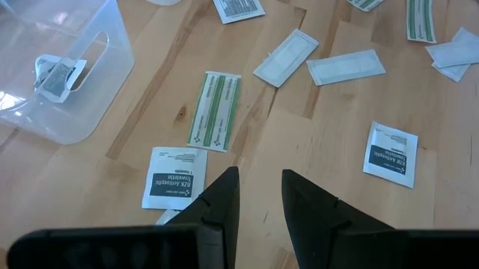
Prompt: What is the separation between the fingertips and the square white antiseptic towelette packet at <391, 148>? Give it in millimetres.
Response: 195

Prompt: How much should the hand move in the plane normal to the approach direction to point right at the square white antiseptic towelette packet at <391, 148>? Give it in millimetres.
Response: 141 right; 39 down

